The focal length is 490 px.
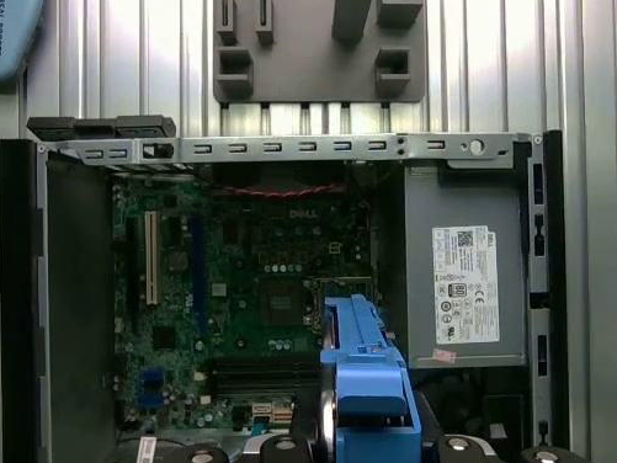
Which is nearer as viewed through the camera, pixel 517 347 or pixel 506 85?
pixel 517 347

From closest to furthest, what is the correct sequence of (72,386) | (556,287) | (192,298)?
(556,287), (72,386), (192,298)

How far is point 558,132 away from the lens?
0.30 metres

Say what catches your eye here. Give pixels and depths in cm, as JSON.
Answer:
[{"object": "power supply", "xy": [467, 281], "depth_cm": 32.1}]

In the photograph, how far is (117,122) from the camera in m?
0.33

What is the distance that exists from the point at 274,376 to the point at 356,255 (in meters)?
0.14

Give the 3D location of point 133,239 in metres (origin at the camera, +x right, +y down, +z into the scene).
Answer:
(-0.163, 0.007, 0.462)

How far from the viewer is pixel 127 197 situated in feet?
1.53

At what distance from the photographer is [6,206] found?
31.1 cm

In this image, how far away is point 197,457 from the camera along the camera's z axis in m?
0.10

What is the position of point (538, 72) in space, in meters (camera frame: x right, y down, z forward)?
(0.235, -0.163, 0.479)

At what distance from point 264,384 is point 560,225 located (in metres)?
0.30

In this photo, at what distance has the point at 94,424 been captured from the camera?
16.71 inches

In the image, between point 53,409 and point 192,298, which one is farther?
point 192,298

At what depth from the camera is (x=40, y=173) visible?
31.7 cm

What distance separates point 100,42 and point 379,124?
29.0 centimetres

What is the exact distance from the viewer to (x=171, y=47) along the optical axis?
48.6cm

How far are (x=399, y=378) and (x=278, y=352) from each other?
352 millimetres
